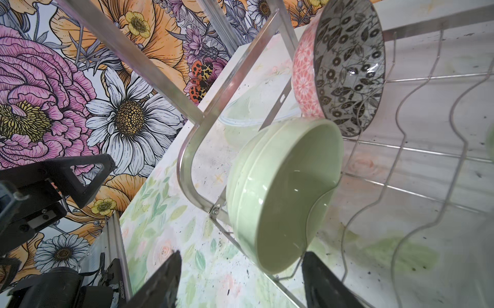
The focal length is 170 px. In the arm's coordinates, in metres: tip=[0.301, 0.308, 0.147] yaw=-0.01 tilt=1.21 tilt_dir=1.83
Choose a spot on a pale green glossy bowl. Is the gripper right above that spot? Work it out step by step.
Pale green glossy bowl: at (265, 204)
Spot straight below the gripper: (264, 268)
Offset right in the image ≈ 0.023 m
Offset up in the image ≈ 0.021 m
Image right, in the arm's axes = (cos(yaw), sin(yaw)) = (cos(-0.01), sin(-0.01)) = (1.000, -0.010)
Image up, in the arm's axes = (-sin(yaw), cos(yaw)) = (0.010, 1.000)
Move = offset right × image right + offset up × image up = 0.023 × (1.000, -0.010) + 0.021 × (0.010, 1.000) = (0.023, 0.021) m
Goal = tip + move = (0.301, 0.308) + (0.023, 0.021) = (0.324, 0.329) m
Distance to move = √(0.023² + 0.021²) = 0.031 m
Lined up (within 0.02 m)? 0.031 ≥ 0.02, so no
